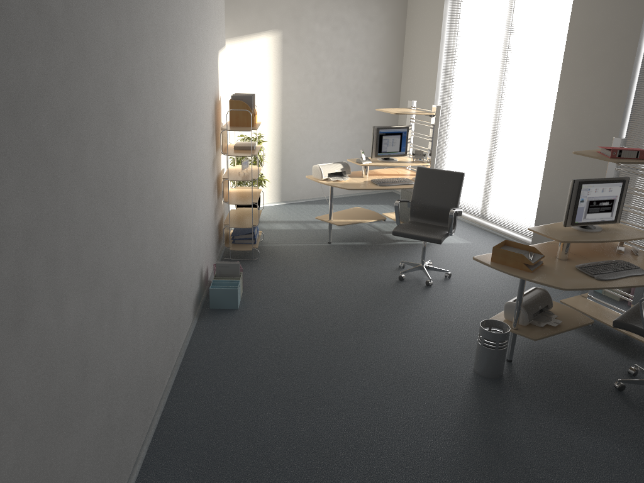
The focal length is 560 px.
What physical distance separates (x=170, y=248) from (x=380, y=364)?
1.73m

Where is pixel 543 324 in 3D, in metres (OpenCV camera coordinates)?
(1.64, 0.62, 4.15)

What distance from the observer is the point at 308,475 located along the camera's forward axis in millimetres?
3048

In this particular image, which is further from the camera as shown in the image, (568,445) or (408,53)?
(408,53)

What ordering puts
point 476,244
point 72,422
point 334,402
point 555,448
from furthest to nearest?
point 476,244 → point 334,402 → point 555,448 → point 72,422

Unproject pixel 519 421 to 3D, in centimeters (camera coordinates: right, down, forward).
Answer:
(126, 114, 354)

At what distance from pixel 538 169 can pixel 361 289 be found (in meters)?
2.81

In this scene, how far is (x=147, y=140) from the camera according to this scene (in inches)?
124

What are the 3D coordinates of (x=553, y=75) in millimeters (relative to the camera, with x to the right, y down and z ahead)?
(2569, -1849, 6200)

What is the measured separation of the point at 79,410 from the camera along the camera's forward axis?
7.41ft

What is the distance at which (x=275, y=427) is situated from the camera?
3.41m

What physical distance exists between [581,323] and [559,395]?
69cm

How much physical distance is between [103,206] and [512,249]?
2.94 metres

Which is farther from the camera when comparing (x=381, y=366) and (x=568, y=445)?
(x=381, y=366)

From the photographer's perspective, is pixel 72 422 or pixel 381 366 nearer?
pixel 72 422

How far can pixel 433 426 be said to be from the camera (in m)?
3.47

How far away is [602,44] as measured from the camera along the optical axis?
5.44 metres

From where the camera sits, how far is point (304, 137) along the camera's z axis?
308 inches

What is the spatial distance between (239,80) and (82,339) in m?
5.45

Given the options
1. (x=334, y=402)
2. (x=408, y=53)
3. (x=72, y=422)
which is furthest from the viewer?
(x=408, y=53)

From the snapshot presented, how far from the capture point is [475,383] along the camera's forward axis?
154 inches

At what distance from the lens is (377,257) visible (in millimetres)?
6135

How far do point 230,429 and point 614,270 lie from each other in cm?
286
